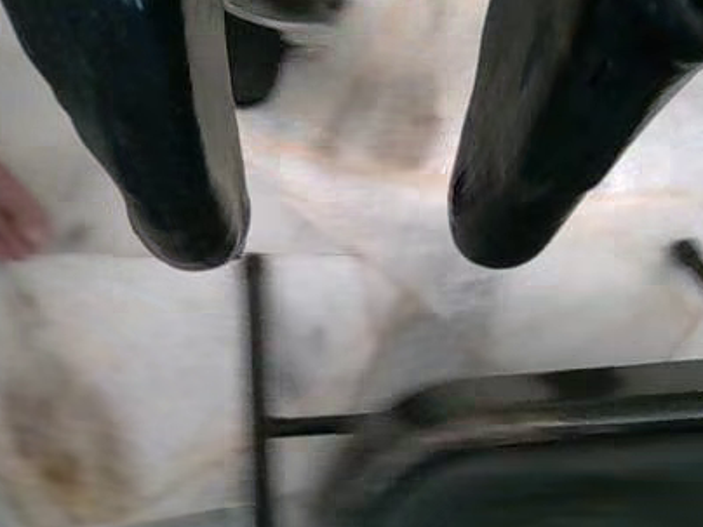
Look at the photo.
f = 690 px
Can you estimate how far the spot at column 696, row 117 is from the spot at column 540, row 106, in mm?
666

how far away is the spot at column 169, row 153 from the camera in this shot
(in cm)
6.6

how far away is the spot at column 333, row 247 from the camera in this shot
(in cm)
62.5

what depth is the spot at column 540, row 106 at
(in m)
0.069

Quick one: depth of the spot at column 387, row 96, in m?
0.615

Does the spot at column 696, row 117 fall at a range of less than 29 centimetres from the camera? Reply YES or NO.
NO

